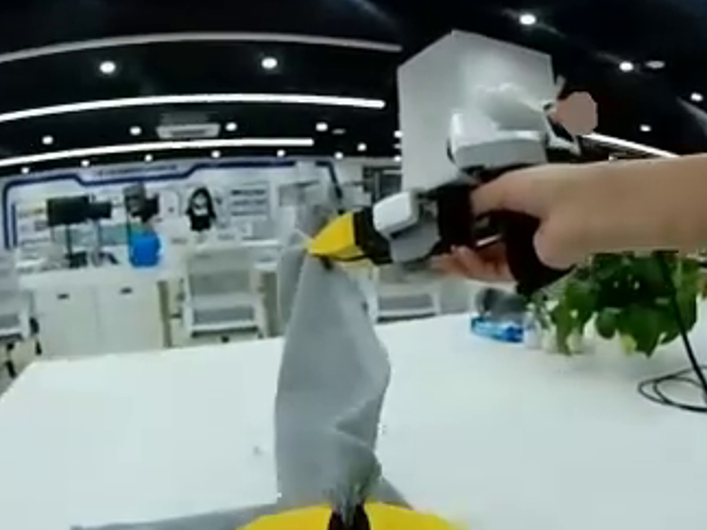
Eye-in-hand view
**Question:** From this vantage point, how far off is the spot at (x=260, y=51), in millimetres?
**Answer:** 4357 mm

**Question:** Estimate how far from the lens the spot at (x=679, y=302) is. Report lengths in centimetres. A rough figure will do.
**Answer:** 70 cm

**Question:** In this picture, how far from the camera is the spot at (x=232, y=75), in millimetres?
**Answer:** 4821 mm

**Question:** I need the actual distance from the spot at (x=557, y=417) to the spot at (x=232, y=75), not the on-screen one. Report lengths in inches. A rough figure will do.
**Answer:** 201 in

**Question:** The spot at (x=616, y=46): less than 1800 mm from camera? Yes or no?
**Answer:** no

